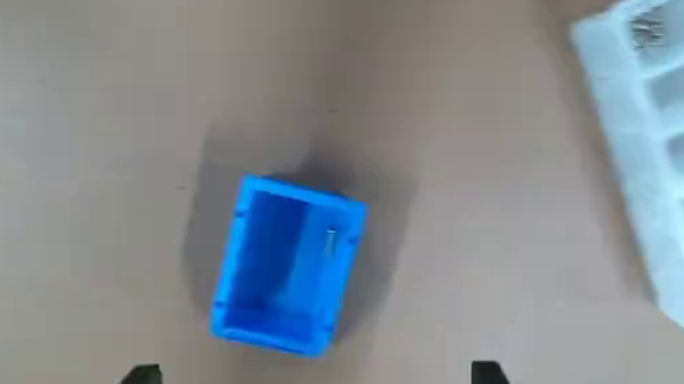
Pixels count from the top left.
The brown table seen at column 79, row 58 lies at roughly 513 millimeters from the camera.
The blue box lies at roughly 553 millimeters from the camera.
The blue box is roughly 117 millimeters across.
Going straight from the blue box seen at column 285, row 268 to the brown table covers 295 millimeters.
